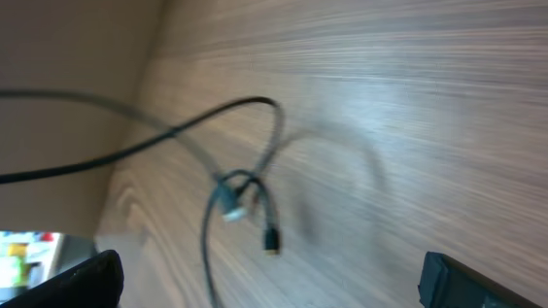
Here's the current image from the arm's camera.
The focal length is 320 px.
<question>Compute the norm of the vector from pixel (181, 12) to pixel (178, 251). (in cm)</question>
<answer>50.7 centimetres</answer>
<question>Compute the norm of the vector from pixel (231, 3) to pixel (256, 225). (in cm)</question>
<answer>37.1 centimetres</answer>
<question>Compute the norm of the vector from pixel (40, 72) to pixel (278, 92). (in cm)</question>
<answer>63.0 centimetres</answer>
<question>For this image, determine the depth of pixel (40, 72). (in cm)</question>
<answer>70.7 centimetres</answer>
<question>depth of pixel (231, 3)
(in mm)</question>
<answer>522 millimetres</answer>
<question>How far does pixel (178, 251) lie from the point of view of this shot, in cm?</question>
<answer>49.9 centimetres</answer>
